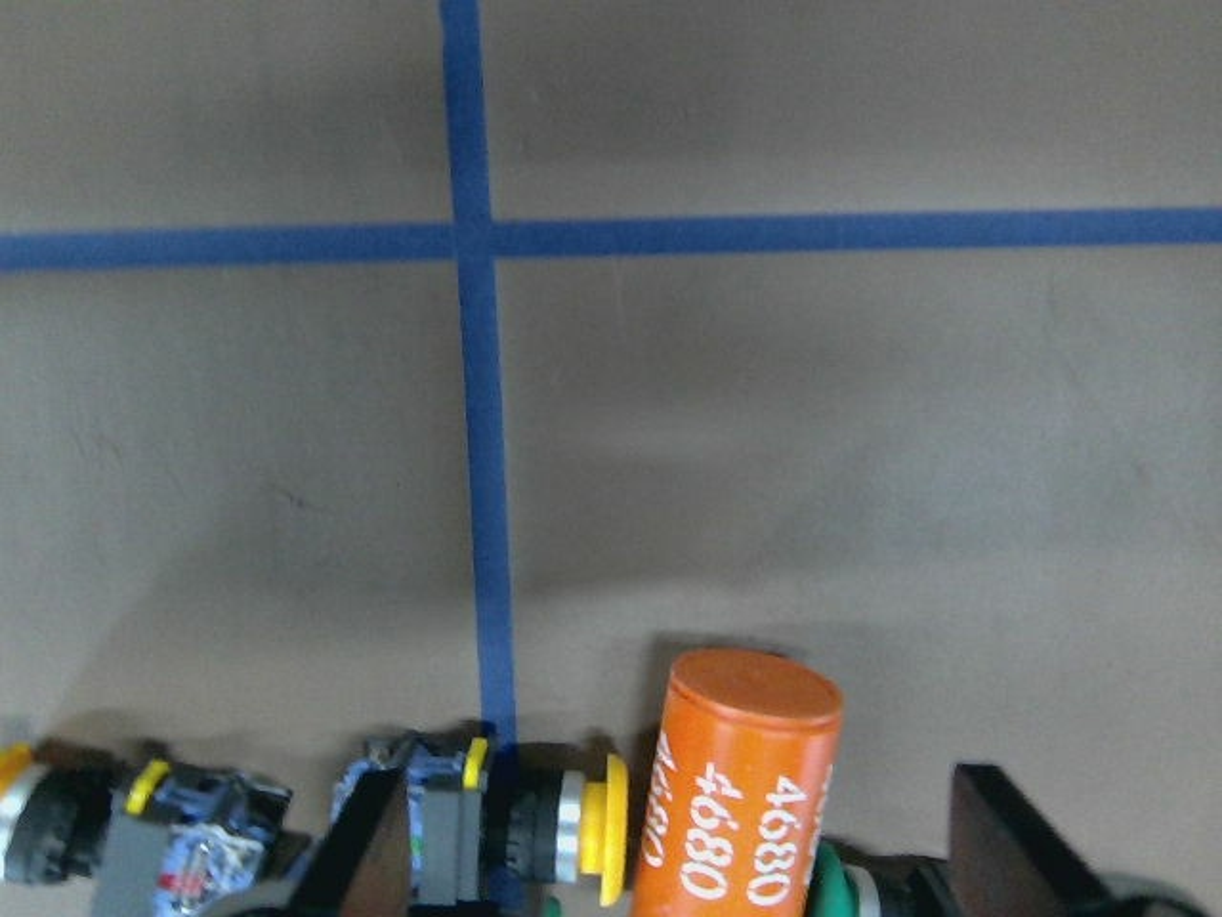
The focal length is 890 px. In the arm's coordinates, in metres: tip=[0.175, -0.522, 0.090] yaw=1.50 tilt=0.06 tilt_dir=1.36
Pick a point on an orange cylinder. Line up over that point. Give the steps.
Orange cylinder: pixel (749, 736)
Going straight down, the gripper lands at: (641, 623)
Offset right in the image ≈ 0.023 m
Offset up in the image ≈ -0.016 m
Image right, in the arm's axes = (cos(yaw), sin(yaw)) = (cos(1.50), sin(1.50)) = (0.071, 0.997)
Image up, in the arm's axes = (-sin(yaw), cos(yaw)) = (-0.997, 0.071)
Move = offset right * image right + offset up * image up = 0.023 * (0.071, 0.997) + (-0.016) * (-0.997, 0.071) = (0.018, 0.022) m
Target = tip + move = (0.175, -0.522) + (0.018, 0.022) = (0.193, -0.500) m
Distance to move = sqrt(0.018^2 + 0.022^2) = 0.028 m
Lined up before the move (within 0.02 m)? 0.028 >= 0.02, so no
